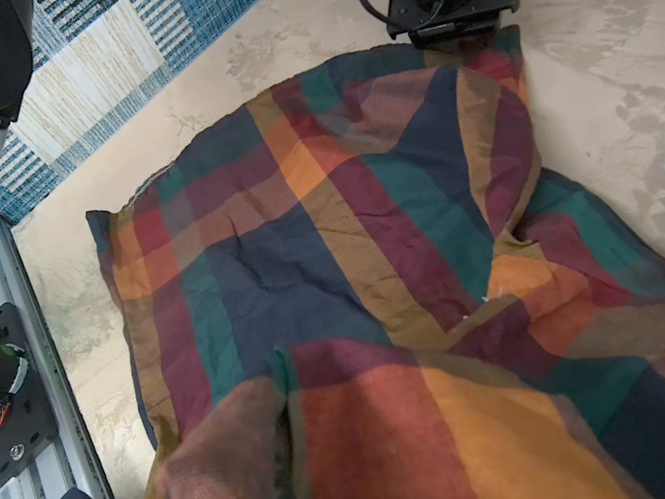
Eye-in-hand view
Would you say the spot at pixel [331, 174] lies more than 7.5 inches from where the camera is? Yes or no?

Yes

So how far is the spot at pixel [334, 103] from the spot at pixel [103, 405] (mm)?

377 millimeters

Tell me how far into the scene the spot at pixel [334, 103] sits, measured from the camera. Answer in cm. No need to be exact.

47 centimeters

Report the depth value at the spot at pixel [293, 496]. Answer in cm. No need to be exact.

8 centimeters

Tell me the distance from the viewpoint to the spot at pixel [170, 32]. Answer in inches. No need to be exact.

25 inches

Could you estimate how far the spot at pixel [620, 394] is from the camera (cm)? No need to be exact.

25 centimeters

